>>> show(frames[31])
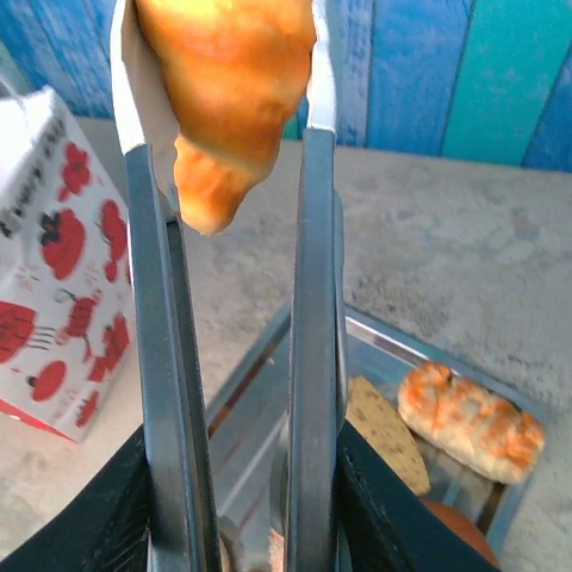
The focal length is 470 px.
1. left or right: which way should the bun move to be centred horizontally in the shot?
left
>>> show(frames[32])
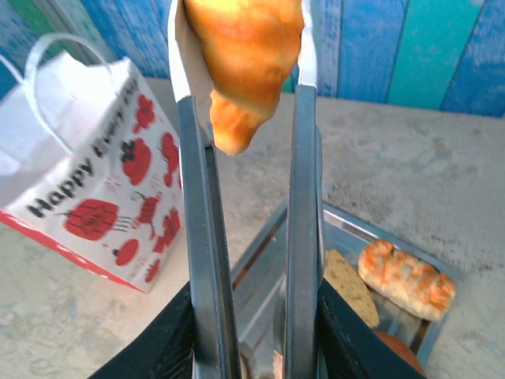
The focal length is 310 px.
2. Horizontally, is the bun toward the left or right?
right
